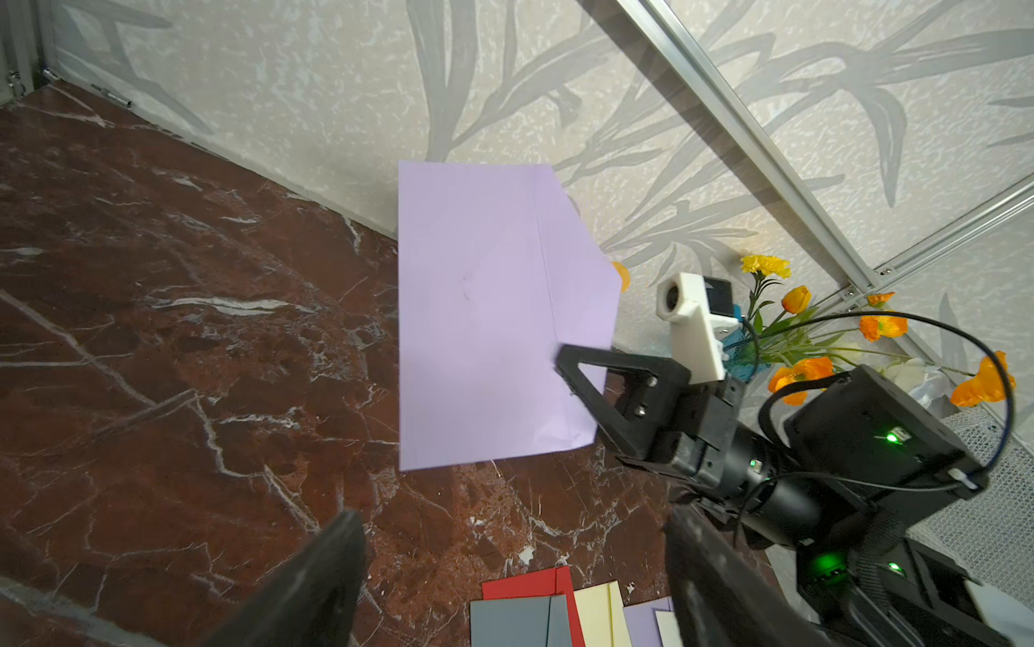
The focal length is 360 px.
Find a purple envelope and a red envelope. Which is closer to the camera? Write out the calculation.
Purple envelope: pixel (508, 279), depth ~ 25.6 cm
Red envelope: pixel (543, 583), depth ~ 37.4 cm
Depths: 25.6 < 37.4
Closer to the camera: purple envelope
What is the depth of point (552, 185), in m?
0.29
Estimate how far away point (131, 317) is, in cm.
29.0
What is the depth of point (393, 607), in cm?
28.8
